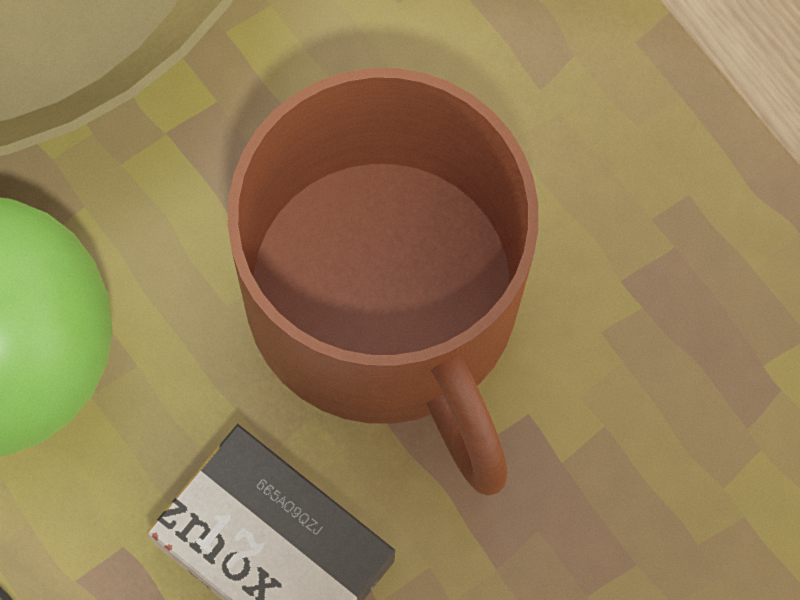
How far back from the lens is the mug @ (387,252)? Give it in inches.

26.3 inches

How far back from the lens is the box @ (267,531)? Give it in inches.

24.4 inches

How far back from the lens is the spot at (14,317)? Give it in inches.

23.3 inches

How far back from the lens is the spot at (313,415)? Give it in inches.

25.9 inches

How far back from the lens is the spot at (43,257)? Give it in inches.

23.7 inches

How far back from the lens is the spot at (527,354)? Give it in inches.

26.2 inches

